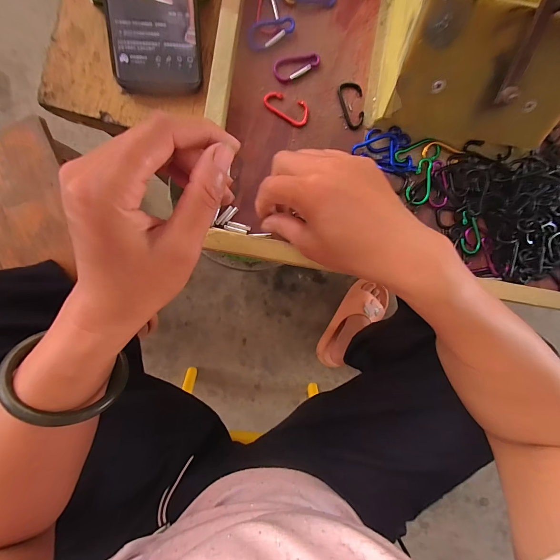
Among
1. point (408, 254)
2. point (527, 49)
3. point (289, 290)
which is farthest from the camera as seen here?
point (289, 290)

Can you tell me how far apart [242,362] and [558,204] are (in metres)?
0.699

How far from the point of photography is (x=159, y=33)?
268mm

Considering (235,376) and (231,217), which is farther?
(235,376)

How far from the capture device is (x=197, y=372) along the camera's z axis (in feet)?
2.592

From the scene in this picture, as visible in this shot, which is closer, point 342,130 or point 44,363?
point 44,363

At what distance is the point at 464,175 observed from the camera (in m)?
0.295

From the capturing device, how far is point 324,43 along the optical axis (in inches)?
11.30

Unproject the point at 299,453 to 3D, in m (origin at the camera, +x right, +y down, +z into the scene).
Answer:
(0.029, 0.260, 0.455)

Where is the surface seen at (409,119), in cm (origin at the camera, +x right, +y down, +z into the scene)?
(11.8, -14.6, 27.7)

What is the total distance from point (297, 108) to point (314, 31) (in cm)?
7.4

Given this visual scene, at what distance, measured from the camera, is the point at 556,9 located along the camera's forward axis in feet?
0.684

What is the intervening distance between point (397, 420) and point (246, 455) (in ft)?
0.752

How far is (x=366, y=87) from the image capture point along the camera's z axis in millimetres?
293

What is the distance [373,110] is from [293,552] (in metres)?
0.366

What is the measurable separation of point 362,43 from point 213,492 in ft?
1.620

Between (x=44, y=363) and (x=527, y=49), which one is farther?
(x=527, y=49)

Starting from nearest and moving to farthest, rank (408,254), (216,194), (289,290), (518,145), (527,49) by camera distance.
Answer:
(216,194) → (408,254) → (527,49) → (518,145) → (289,290)

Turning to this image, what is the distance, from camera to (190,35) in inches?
10.75

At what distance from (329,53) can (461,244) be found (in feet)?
0.738

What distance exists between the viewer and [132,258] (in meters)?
0.153

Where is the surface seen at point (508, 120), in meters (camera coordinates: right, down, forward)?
(0.205, -0.143, 0.272)

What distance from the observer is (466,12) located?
218 mm
